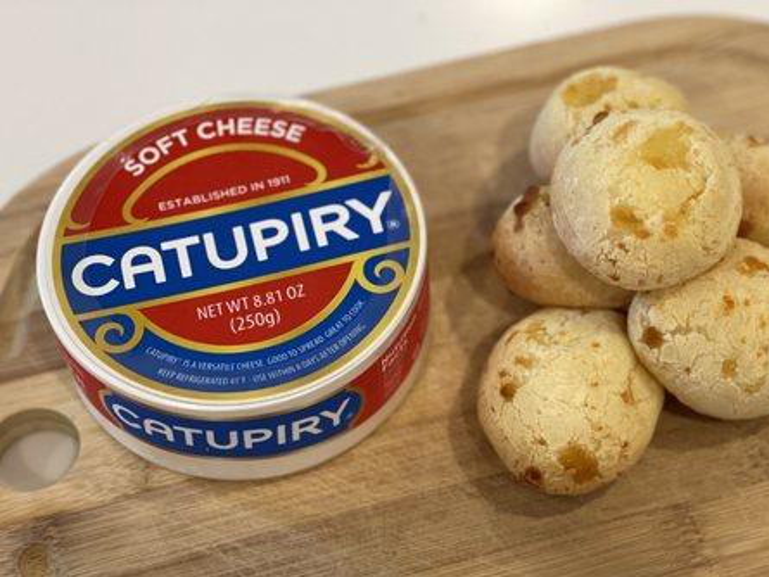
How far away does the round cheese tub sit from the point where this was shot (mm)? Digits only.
491
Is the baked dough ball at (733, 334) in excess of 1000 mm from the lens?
No.
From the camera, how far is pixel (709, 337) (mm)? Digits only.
467
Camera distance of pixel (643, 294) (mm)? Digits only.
477
